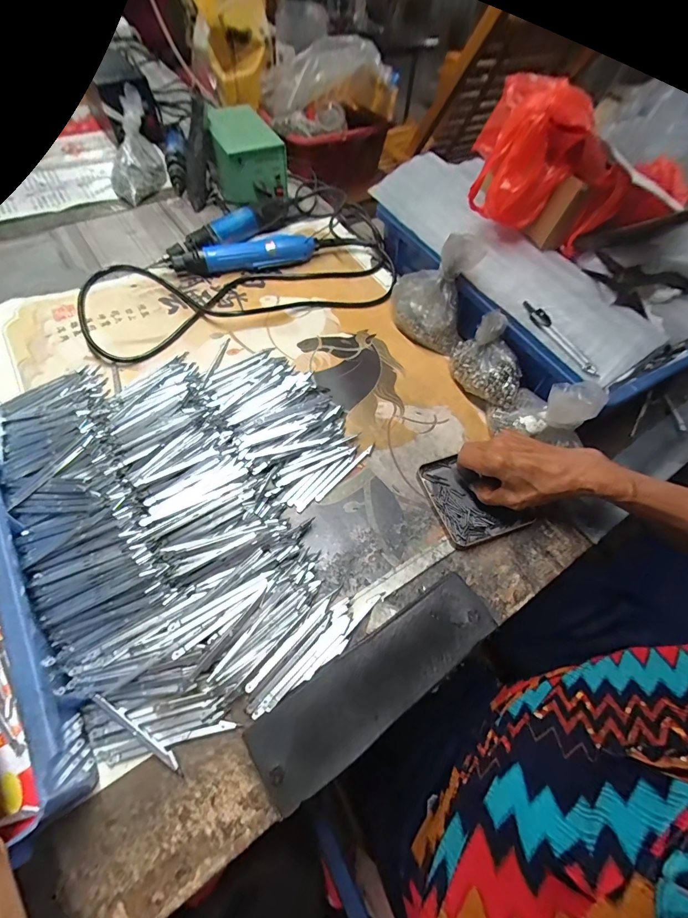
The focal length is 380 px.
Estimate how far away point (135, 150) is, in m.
0.611
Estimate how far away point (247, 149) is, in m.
0.605
